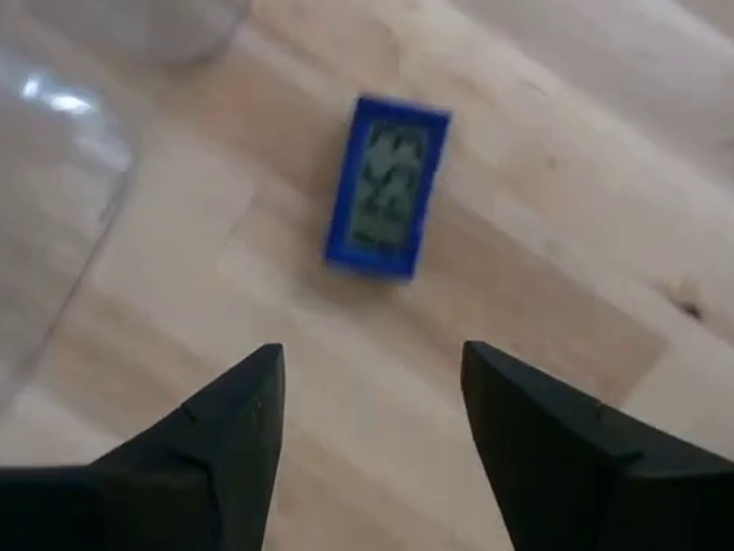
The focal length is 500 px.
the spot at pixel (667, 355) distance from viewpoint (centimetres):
20.1
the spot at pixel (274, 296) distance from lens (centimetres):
19.9
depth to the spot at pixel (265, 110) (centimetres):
19.1
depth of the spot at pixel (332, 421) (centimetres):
20.4
